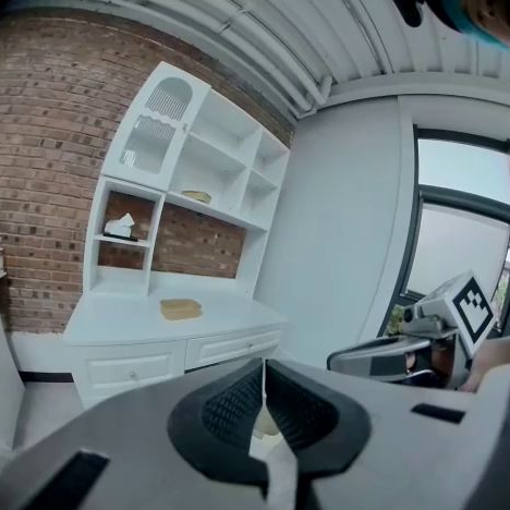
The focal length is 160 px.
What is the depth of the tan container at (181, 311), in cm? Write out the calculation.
Real span ≈ 16.5 cm
Opposite edges: (160, 310), (201, 310)
Span in pixels = 201 - 160 = 41 px
Depth = focal length × real span / span in pixels = 160 × 16.5 / 41 = 64.4 cm
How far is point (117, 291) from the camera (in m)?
0.639
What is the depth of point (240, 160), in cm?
84.8
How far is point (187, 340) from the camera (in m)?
0.539
